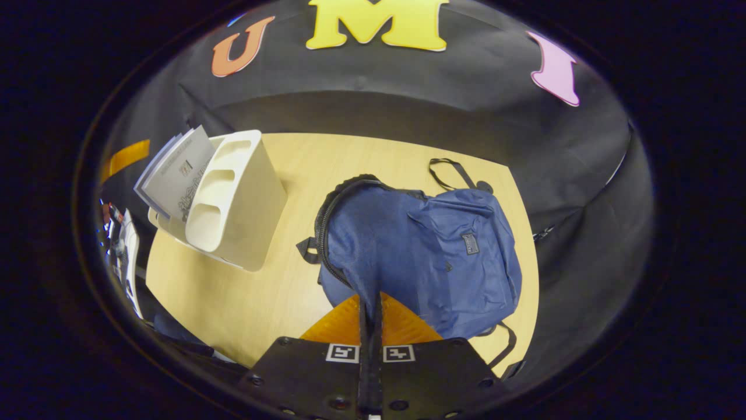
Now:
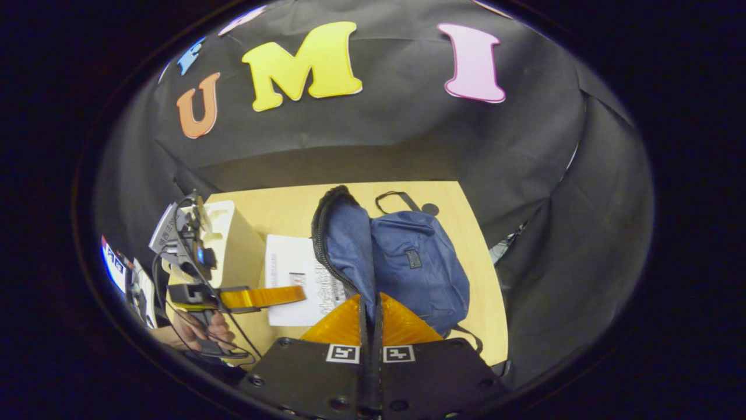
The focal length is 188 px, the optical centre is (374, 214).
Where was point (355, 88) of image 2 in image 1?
[438, 47]
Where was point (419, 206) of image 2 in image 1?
[474, 182]
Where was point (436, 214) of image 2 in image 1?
[492, 193]
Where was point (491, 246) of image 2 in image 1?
hidden
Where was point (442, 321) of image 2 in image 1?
[492, 315]
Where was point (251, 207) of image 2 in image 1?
[273, 150]
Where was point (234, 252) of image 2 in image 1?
[247, 200]
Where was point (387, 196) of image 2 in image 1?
[441, 163]
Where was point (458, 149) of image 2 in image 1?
[523, 135]
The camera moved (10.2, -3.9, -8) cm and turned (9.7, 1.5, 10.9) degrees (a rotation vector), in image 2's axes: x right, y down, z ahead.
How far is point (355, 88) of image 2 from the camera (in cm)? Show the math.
Match in image 1: (438, 47)
Lens distortion: too large to triangulate
Estimated depth ≈ 36.5 cm
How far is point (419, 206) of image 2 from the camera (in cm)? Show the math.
Match in image 1: (474, 182)
Lens distortion: too large to triangulate
Estimated depth ≈ 53.3 cm
